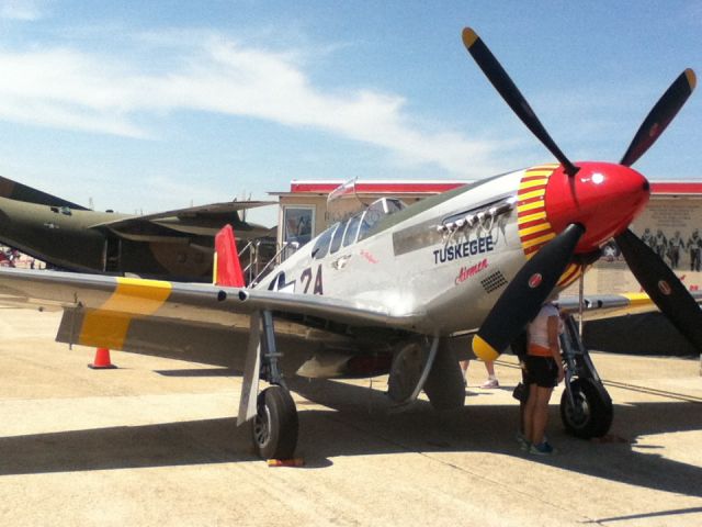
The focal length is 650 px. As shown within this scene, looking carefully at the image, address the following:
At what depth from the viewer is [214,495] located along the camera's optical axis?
4.06 meters

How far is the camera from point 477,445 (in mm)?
5809

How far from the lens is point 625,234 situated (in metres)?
4.80

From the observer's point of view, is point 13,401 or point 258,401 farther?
point 13,401

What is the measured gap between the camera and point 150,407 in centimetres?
684

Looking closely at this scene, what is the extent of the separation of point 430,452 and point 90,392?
4.20 meters

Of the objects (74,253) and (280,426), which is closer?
(280,426)

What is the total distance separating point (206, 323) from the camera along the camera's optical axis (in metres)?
6.03

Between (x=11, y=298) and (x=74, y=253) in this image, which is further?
(x=74, y=253)

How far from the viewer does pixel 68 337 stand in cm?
573

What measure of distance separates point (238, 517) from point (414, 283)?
251 cm

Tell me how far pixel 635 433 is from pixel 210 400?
4605mm

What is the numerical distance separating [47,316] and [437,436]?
50.4 feet

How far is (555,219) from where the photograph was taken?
438 cm

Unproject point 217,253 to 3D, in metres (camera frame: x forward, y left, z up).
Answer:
(10.38, 2.14, 0.17)

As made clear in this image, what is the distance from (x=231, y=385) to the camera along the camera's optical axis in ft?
28.3

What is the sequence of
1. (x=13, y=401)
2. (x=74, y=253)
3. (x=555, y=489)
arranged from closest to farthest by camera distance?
(x=555, y=489)
(x=13, y=401)
(x=74, y=253)

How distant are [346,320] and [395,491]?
5.44ft

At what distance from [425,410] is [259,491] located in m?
3.72

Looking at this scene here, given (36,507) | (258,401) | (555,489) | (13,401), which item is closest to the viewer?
(36,507)

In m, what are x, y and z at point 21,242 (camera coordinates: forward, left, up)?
(20.47, 10.43, 0.68)

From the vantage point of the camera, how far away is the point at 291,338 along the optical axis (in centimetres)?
669

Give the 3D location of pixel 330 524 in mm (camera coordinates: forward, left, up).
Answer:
(3617, 114, -1457)
